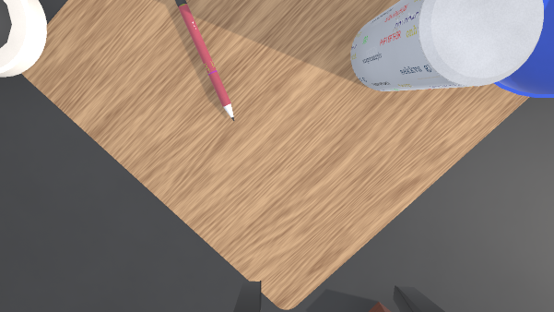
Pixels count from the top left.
**Question:** From the fingertips, how far forward (along the gripper axis) is the pen?
Options: 3 inches | 12 inches | 6 inches
**Answer:** 6 inches

**Question:** How far forward until the jaws are level with the can?
Options: 1 inch | 2 inches
**Answer:** 2 inches

**Question:** Which one are the fingertips closer to: the spot at pixel (86, 247) or the spot at pixel (171, 226)?
Options: the spot at pixel (171, 226) | the spot at pixel (86, 247)
**Answer:** the spot at pixel (171, 226)

**Question:** If the end effector should aim straight at the can, what in-plane move is needed?
Options: left by 3 inches, down by 4 inches | left by 3 inches, up by 4 inches | right by 3 inches, up by 4 inches | right by 3 inches, down by 4 inches
**Answer:** right by 3 inches, up by 4 inches

**Question:** Do I correct left or right to get aligned with the pen?
Options: right | left
**Answer:** left

**Question:** State the up/down offset of the pen from the gripper's pointing line in the end effector's frame.
Options: up by 5 inches | down by 5 inches
**Answer:** up by 5 inches

